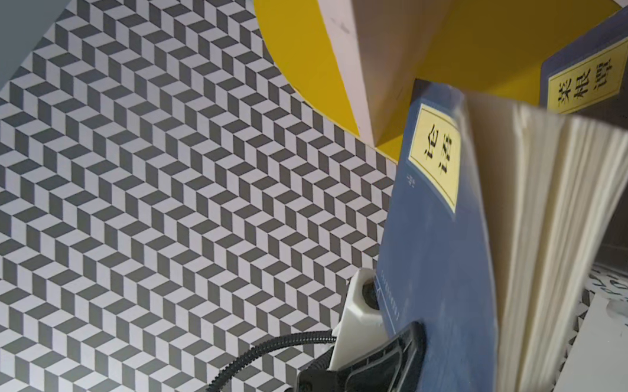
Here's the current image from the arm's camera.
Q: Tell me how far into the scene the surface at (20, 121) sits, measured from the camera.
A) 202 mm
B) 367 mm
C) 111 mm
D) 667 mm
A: D
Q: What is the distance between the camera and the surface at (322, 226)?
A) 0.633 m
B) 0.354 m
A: A
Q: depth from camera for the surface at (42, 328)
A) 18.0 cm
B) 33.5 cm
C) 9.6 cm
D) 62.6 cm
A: D
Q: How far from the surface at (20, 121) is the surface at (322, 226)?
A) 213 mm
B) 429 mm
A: B
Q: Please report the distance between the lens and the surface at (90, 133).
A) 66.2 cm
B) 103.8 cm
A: A
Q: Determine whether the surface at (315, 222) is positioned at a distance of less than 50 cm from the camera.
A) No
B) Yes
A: A
